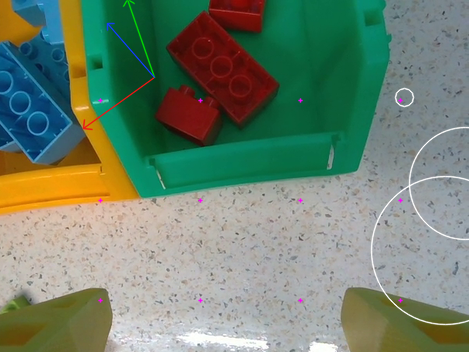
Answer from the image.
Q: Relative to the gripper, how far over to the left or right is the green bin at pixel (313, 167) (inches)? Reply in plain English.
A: Measured left/right from the fingertips, the green bin at pixel (313, 167) sits 1.8 inches to the right.
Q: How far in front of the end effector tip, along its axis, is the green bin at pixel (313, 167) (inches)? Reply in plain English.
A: The approach depth from the fingertips to the green bin at pixel (313, 167) is about 3.2 inches.
